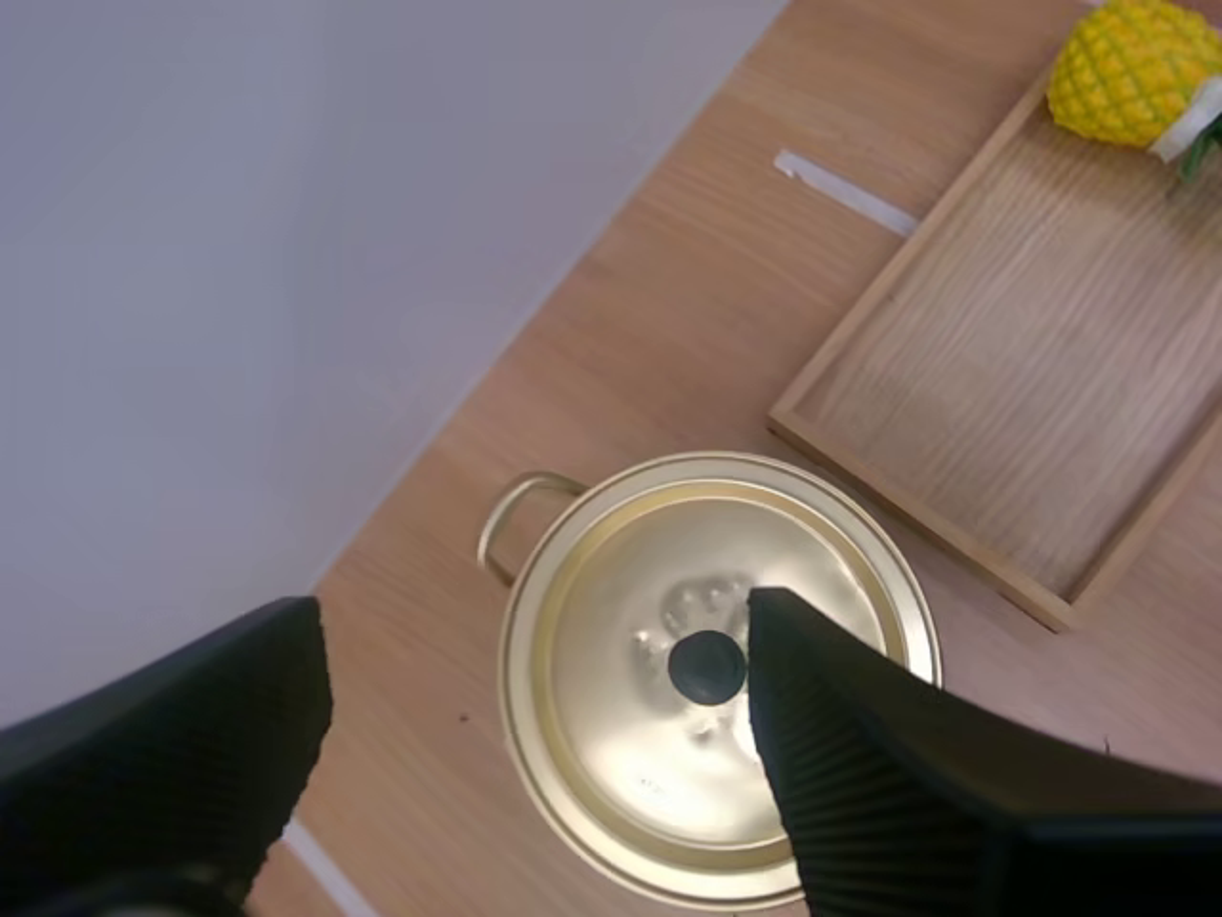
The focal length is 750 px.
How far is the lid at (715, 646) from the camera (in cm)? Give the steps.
Physical size ≈ 17.0 cm
Opposite edges: (582, 852), (824, 481)
Size in pixels = sqrt((824 - 582)^2 + (852 - 481)^2) = 443 px
Distance from the camera = focal length * physical size / size in pixels = 750 * 17.0 / 443 = 28.8 cm
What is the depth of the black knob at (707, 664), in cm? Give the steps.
Physical size ≈ 2.5 cm
Opposite edges: (707, 631), (707, 703)
Size in pixels = 703 - 631 = 72 px
Distance from the camera = focal length * physical size / size in pixels = 750 * 2.5 / 72 = 26.0 cm
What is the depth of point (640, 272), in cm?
41.4
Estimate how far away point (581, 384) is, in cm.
40.6
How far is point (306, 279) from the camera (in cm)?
28.2
